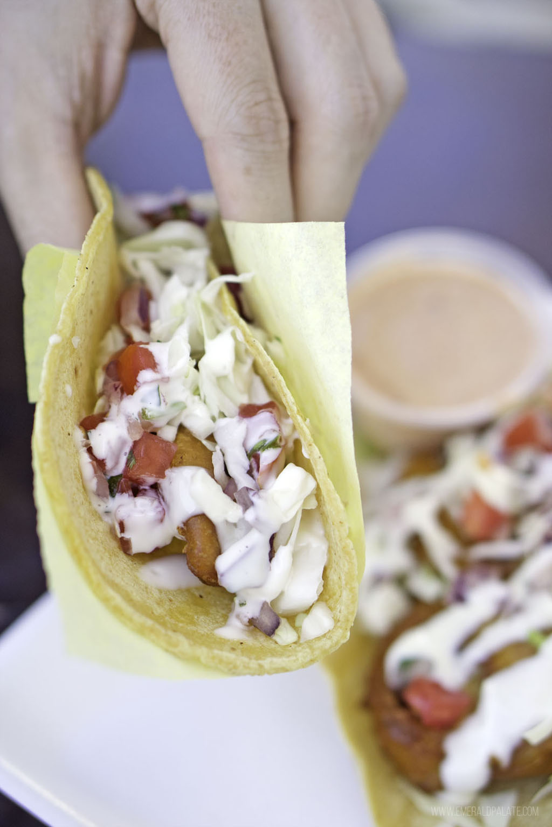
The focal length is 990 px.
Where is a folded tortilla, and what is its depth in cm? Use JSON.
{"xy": [74, 398], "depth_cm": 19.2}
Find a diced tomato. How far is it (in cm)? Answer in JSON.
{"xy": [435, 703], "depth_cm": 25.7}
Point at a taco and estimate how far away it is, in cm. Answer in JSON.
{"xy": [187, 456], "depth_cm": 19.5}
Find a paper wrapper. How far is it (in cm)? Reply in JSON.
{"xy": [292, 317], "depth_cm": 20.0}
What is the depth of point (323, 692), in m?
0.268
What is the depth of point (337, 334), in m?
0.189
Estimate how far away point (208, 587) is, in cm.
20.1
